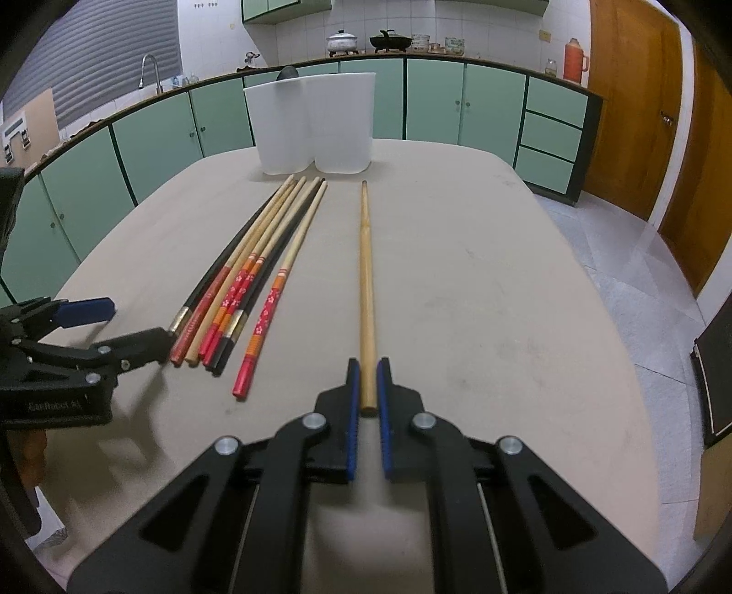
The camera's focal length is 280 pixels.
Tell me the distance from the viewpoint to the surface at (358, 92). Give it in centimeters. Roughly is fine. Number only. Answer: 23
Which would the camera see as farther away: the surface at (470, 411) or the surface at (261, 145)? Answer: surface at (261, 145)
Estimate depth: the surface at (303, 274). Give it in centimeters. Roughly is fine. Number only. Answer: 18
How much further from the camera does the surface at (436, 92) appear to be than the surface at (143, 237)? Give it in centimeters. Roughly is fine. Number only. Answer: 106
